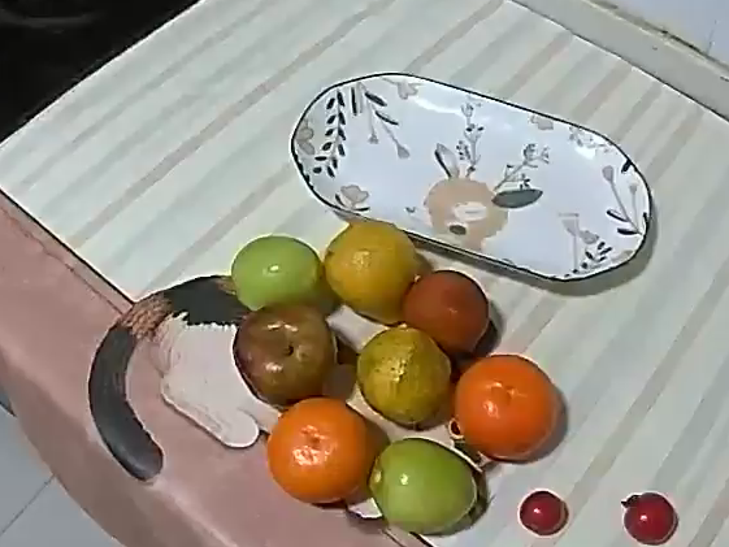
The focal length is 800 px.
Need to know how long the oval floral plate is before moving on. In centimetres, please. Reply in plain English.
=> Judging from the image, the oval floral plate is about 27.9 cm long.
10 cm wide hole, the green fruit at (x=424, y=487) pass or not
Write 1 for yes and 0 for no.
=> 1
distance camera the green fruit at (x=424, y=487)
In centimetres, please. Reply in plain English.
=> Relative to the camera, the green fruit at (x=424, y=487) sits at a depth of 44.0 cm.
